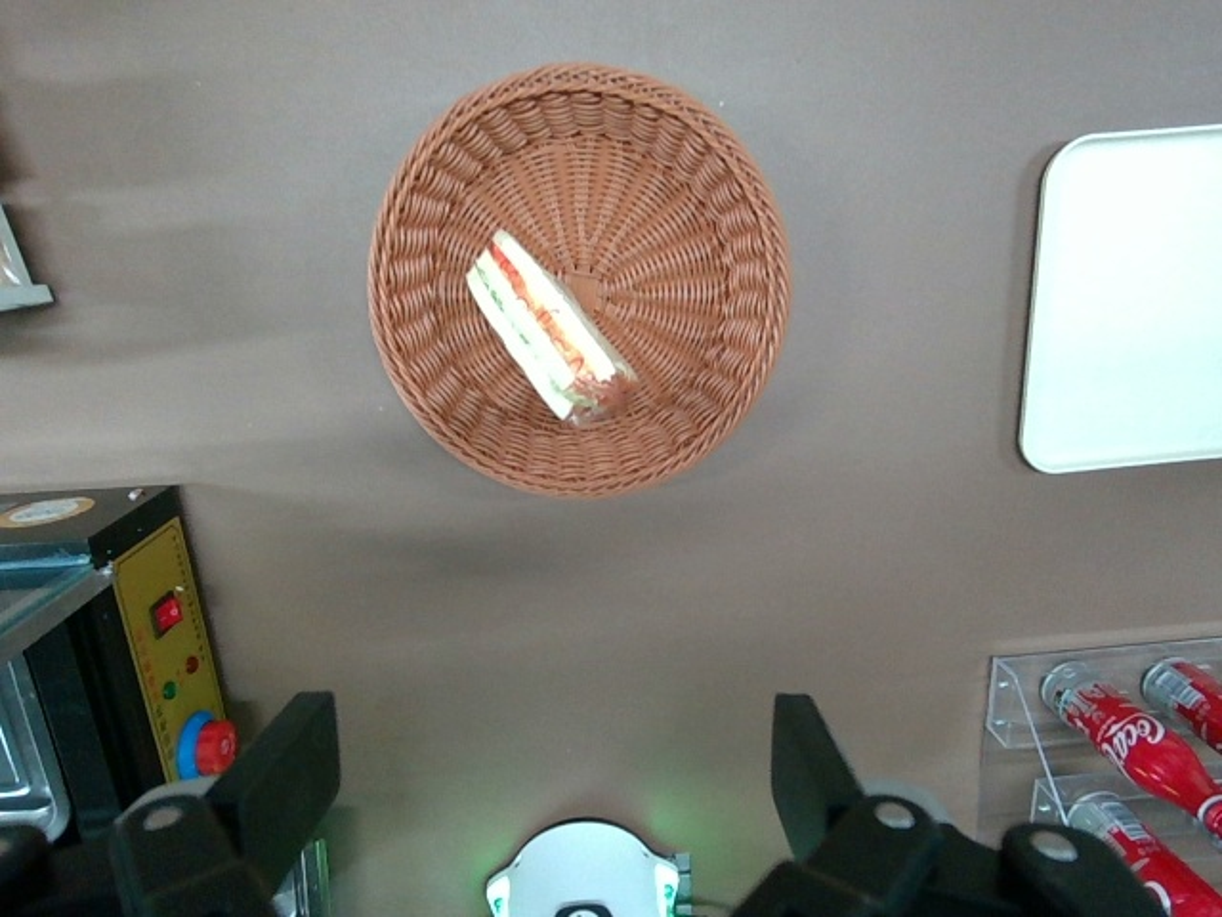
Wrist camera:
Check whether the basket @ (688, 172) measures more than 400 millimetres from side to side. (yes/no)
No.

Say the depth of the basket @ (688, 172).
~528 millimetres.

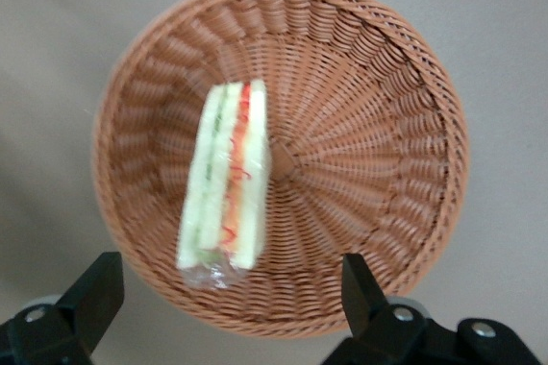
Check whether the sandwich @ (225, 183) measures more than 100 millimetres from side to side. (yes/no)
No.

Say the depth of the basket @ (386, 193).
~332 millimetres.

